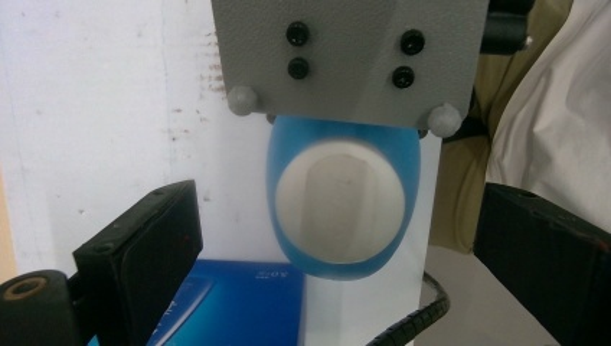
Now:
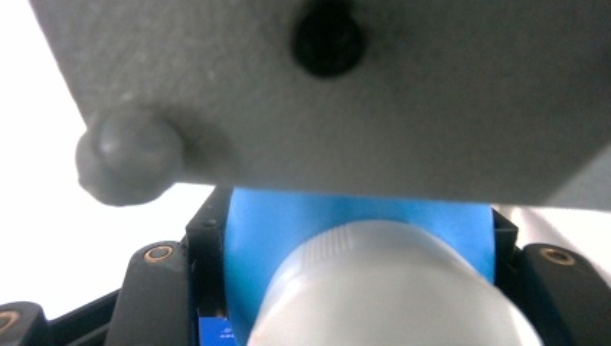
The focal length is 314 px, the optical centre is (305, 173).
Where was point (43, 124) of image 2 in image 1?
[114, 91]
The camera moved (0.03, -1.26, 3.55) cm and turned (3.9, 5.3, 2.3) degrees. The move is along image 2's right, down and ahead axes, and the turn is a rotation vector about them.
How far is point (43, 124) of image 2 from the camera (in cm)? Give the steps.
Match in image 1: (114, 91)
Lens distortion: small
Corrected for the turn = (114, 91) rotated by (-3.9, -5.3, -2.3) degrees = (72, 118)
Parallax in x = 72 - 43 = 29 px
Pixels from centre = 72 - 305 = -233 px
Depth = (focal length × move right - pixels from centre × move ahead) / parallax = (314 × 0.03 - (-233) × 3.55) / 29 = (9.42 - (-827.15)) / 29 = 836.57 / 29 = 28.8 cm
